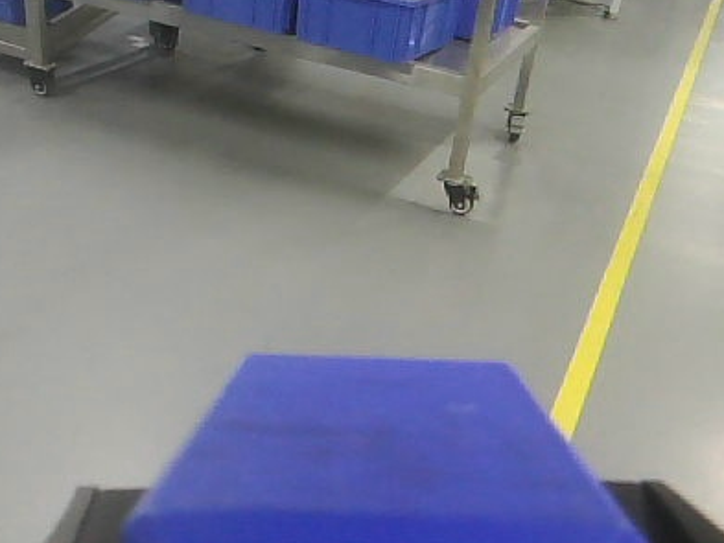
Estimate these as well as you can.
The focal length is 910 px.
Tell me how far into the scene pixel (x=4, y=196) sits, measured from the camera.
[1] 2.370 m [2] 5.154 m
1
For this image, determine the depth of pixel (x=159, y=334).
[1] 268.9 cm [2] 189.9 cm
2
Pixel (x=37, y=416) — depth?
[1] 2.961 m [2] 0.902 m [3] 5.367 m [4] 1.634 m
4
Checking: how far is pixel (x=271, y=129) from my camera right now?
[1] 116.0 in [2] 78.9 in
1
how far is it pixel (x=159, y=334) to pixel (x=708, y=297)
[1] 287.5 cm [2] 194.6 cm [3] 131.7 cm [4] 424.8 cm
3
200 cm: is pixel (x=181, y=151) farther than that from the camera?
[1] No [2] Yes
2
